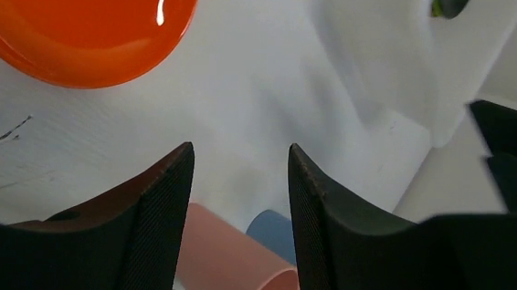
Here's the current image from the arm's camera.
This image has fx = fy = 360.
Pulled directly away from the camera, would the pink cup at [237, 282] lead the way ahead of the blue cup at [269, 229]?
No
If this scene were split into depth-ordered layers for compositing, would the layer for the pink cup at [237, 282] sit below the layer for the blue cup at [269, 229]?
No
